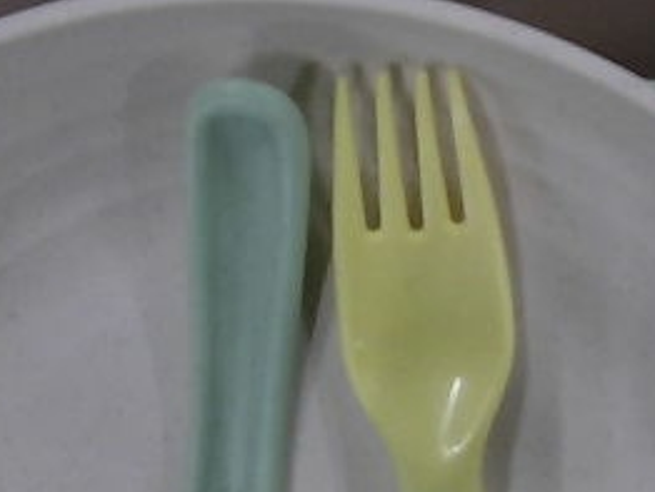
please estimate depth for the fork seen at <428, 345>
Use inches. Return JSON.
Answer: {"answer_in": 6.9}
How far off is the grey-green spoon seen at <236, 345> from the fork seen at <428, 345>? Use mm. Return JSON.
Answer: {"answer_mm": 31}
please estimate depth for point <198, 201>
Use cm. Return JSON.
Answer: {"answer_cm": 17.8}
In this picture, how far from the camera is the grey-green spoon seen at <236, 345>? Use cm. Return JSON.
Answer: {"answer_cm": 18.5}
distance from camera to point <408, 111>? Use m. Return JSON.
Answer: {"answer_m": 0.170}
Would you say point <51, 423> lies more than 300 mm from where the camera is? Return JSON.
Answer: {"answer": false}
